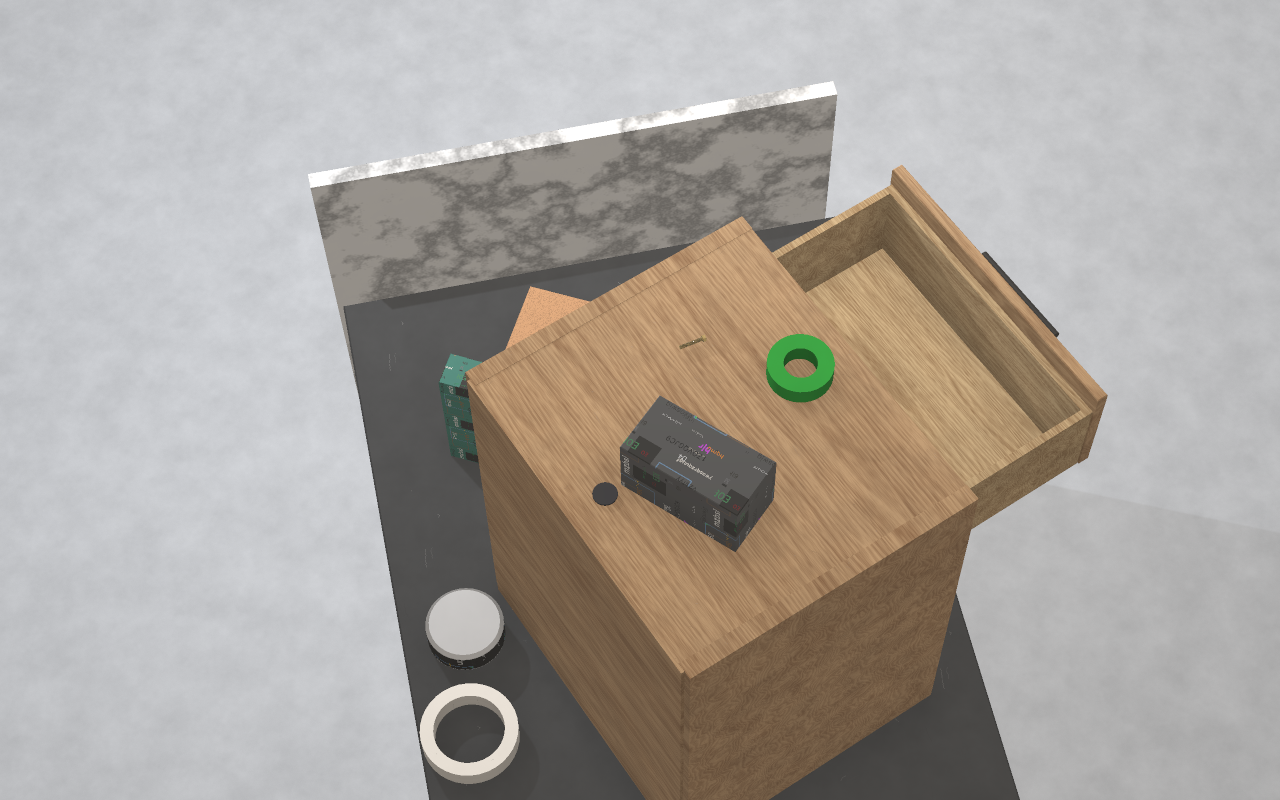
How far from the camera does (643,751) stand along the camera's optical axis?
233.6cm

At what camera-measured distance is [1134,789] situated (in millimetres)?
3206

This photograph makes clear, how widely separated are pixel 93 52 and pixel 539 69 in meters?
0.74

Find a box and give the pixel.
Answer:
(697, 473)

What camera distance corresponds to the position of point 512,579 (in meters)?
2.48

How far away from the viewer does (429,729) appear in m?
2.47

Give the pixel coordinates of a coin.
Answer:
(605, 493)

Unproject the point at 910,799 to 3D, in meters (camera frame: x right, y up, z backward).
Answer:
(0.284, -0.419, -2.445)

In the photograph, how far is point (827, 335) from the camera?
220.3cm

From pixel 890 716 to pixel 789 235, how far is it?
63.2cm

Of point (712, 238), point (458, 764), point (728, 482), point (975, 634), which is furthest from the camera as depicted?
point (975, 634)

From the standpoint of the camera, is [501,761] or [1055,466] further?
[501,761]

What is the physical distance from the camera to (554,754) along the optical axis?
8.121 ft

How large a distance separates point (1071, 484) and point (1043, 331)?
1260 mm

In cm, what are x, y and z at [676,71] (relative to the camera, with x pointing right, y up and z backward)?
(6.0, 54.1, -383.9)

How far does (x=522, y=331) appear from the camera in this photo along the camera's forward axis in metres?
2.69

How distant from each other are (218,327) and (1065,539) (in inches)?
52.17

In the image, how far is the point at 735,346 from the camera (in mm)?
2198

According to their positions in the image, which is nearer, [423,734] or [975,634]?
[423,734]
